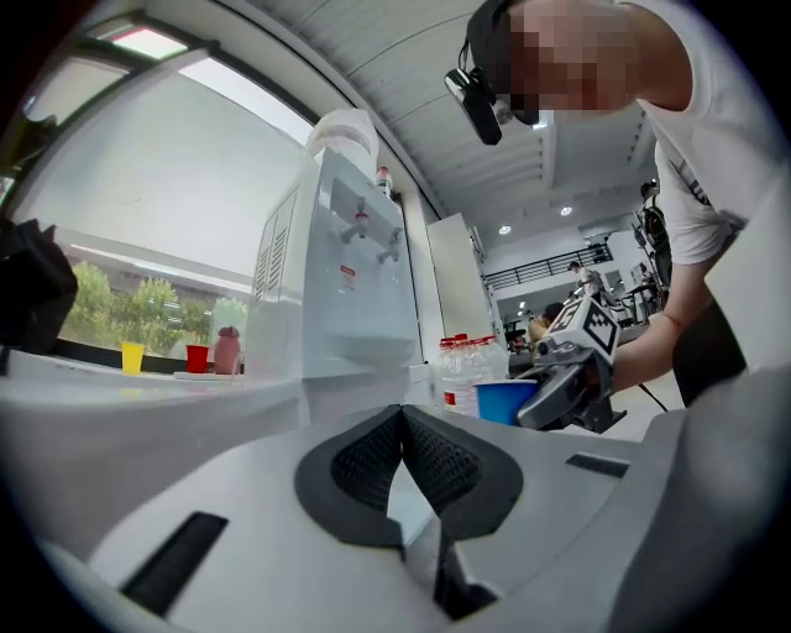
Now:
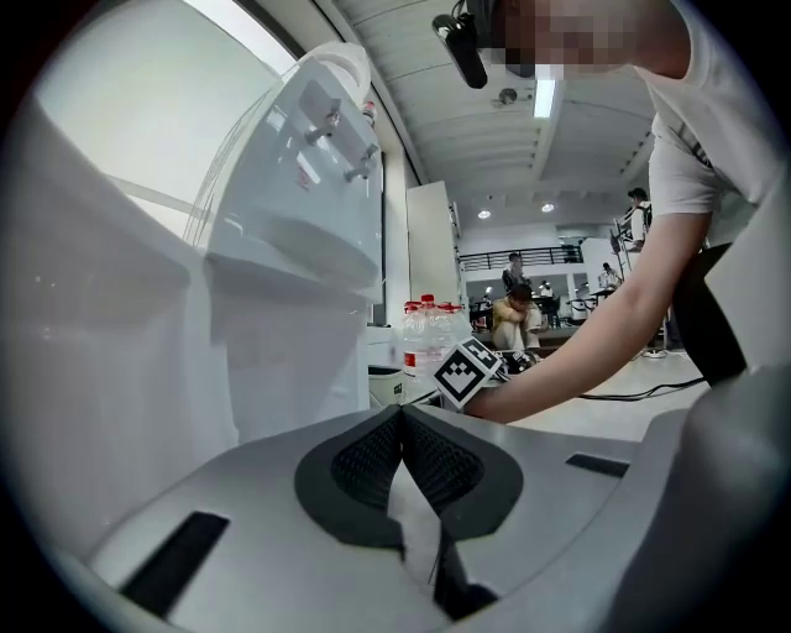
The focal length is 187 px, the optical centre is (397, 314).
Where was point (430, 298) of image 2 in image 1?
[464, 337]
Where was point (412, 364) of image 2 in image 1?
[452, 402]
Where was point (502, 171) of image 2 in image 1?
[514, 187]
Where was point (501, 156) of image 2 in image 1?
[510, 174]
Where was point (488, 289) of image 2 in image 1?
[522, 304]
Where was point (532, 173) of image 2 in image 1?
[543, 183]
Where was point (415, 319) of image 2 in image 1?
[452, 358]
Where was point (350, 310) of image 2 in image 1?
[397, 376]
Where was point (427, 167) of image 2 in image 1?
[441, 198]
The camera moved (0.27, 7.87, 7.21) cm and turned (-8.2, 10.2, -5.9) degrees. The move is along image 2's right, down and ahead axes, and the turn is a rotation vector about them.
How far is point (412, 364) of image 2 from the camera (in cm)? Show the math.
Match in image 1: (452, 402)
Lens distortion: small
Without the rotation = (452, 402) rotated by (8.2, -10.2, 5.9) degrees = (408, 372)
Disparity in y = 372 − 364 = 8 px, too small to triangulate
Depth ≈ 78.8 cm
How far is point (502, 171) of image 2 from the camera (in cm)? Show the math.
Match in image 1: (514, 187)
Lens distortion: too large to triangulate
Depth ≈ 213.7 cm
